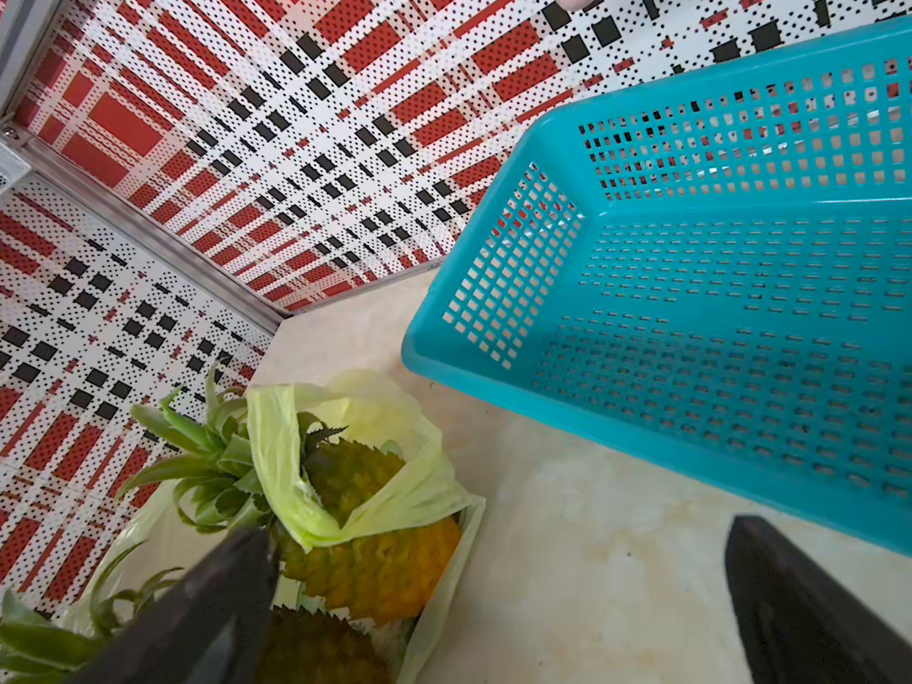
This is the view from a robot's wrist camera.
[request] The green-brown pineapple located at (374, 575) — how far ahead of the fingertips along the approach axis (cm)? Leave out the unit.
[reply] 14.2
[request] How far ahead of the fingertips, in the direction they point, is the teal basket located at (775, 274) (cm)? Leave out the unit.
[reply] 25.5
[request] Compute the lateral displacement of the green-brown pineapple located at (374, 575) from the center of the fingertips. [cm] Leave out the unit. Count right as positive.
[reply] -7.8
[request] up or down in the picture so the gripper points at the green-brown pineapple located at (374, 575)
[reply] down
[request] Is the teal basket to the gripper's left or to its right?
[reply] right
